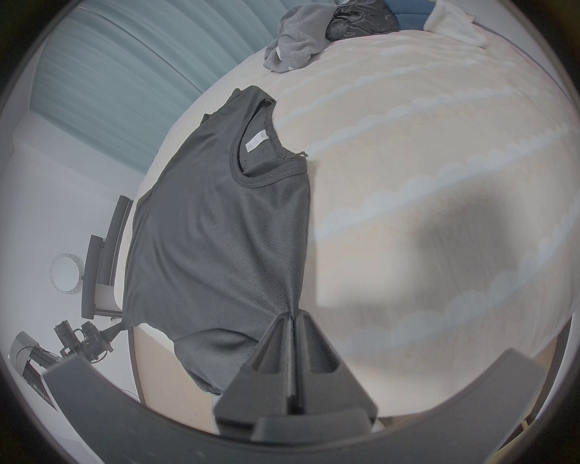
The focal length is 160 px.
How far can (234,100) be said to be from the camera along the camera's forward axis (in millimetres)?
251

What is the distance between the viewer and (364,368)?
67 mm

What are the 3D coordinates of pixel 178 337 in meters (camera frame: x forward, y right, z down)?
(0.146, -0.137, 0.130)

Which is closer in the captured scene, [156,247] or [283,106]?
[283,106]

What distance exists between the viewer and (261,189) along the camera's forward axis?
0.13m

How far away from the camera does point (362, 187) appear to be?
0.10 metres

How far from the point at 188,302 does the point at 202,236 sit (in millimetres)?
78

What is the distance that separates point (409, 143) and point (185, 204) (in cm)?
27.7

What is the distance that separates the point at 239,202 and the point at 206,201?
6.6 centimetres

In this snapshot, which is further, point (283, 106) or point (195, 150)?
point (195, 150)

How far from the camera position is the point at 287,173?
4.68 inches

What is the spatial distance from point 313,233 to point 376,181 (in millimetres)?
56

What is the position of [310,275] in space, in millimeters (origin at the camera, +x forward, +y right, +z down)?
(99, 14, 28)

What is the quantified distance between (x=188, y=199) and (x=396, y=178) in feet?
0.84

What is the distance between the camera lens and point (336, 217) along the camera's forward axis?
102 mm

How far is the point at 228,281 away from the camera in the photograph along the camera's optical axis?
0.418 ft

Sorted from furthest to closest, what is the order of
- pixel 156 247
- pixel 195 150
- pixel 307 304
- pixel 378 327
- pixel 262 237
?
1. pixel 195 150
2. pixel 156 247
3. pixel 262 237
4. pixel 307 304
5. pixel 378 327

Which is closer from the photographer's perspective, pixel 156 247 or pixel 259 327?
pixel 259 327

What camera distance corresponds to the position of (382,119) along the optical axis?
103 millimetres

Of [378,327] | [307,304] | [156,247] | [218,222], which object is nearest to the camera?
[378,327]

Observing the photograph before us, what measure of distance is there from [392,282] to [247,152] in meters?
0.19

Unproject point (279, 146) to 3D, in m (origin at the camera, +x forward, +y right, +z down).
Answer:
(0.145, -0.009, -0.086)

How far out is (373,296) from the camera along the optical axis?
7.8cm
